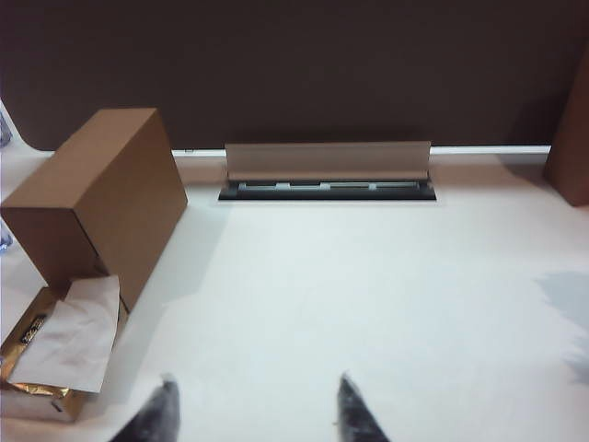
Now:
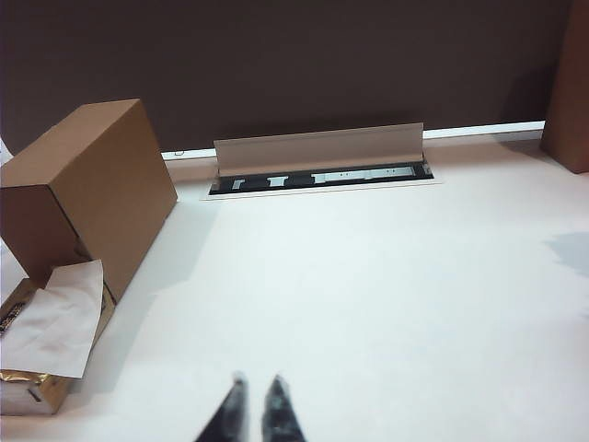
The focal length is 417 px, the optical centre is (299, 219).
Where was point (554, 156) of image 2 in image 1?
[555, 185]
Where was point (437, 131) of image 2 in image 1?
[444, 148]
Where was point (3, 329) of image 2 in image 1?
[26, 341]
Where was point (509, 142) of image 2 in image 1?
[513, 165]
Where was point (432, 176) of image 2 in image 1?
[435, 197]
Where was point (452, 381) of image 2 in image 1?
[439, 416]
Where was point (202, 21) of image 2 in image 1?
[220, 29]
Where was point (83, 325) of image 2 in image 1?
[101, 340]
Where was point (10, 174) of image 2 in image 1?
[31, 189]
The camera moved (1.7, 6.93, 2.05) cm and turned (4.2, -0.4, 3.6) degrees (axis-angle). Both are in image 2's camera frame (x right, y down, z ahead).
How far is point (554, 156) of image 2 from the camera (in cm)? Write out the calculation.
In image 1: (555, 185)
Lens distortion: small
With the camera's turn undone = (555, 185) rotated by (-4.2, 0.4, -3.6) degrees = (556, 199)
Disparity in y = 199 − 156 = 43 px
Pixels from centre = 199 − 219 = -20 px
Depth = (focal length × move down − pixels from centre × move ahead) ÷ disparity = (417 × 6.93 − (-20) × 2.05) ÷ 43 = (2889.81 − (-41)) ÷ 43 = 2930.81 ÷ 43 = 68.2 cm
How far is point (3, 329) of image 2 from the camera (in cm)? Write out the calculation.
In image 1: (26, 341)
Lens distortion: small
With the camera's turn undone = (26, 341) rotated by (-4.2, 0.4, -3.6) degrees = (32, 392)
Disparity in y = 392 − 329 = 63 px
Pixels from centre = 392 − 219 = 173 px
Depth = (focal length × move down − pixels from centre × move ahead) ÷ disparity = (417 × 6.93 − 173 × 2.05) ÷ 63 = (2889.81 − 354.65) ÷ 63 = 2535.16 ÷ 63 = 40.2 cm
